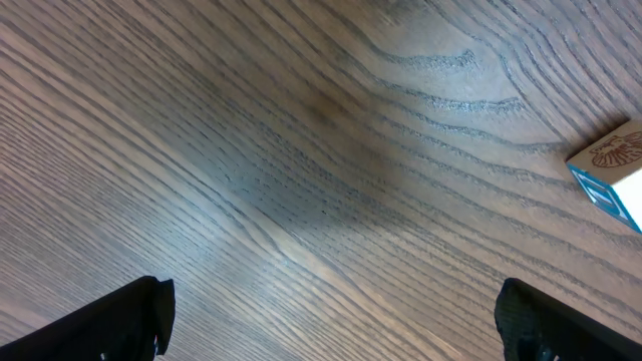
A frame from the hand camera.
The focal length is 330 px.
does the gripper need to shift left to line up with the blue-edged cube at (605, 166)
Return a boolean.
False
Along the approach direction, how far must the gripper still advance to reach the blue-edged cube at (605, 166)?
0.048 metres
